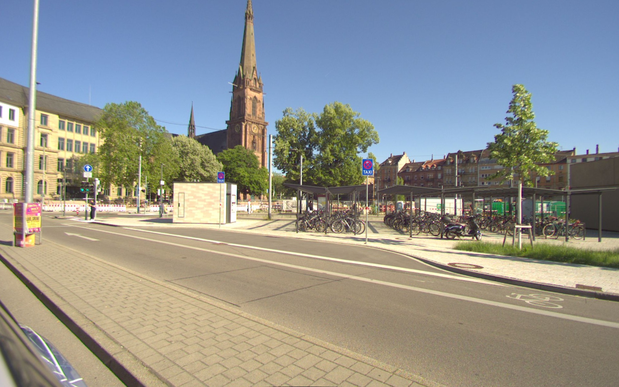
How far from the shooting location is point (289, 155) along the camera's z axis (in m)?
64.9

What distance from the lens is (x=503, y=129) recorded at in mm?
11593

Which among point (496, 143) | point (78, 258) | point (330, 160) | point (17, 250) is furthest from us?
point (330, 160)

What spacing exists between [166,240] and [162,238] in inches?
49.2

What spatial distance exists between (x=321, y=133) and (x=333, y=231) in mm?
50267

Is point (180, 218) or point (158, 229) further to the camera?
point (180, 218)

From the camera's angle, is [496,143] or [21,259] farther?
[496,143]

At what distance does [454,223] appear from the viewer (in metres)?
15.2

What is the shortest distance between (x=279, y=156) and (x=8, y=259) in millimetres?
56752

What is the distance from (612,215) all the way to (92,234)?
30004 mm

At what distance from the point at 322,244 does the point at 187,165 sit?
63.6 m

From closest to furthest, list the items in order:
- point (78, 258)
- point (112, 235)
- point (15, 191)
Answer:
point (78, 258) → point (112, 235) → point (15, 191)

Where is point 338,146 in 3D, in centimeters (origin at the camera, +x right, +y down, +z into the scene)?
(626, -805, 5871)

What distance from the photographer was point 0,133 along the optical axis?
59281 millimetres

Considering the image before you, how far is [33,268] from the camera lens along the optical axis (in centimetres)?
647

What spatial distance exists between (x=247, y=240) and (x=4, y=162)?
233 ft

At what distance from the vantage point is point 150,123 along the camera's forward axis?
64682 mm

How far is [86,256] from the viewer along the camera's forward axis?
308 inches

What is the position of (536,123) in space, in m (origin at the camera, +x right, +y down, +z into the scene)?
(8.31, -2.42, 11.52)

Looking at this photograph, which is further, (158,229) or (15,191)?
(15,191)

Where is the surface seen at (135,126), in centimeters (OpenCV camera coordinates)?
(-3392, -1284, 6454)

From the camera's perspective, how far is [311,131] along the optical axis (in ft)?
227

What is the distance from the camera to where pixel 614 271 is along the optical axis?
7659mm
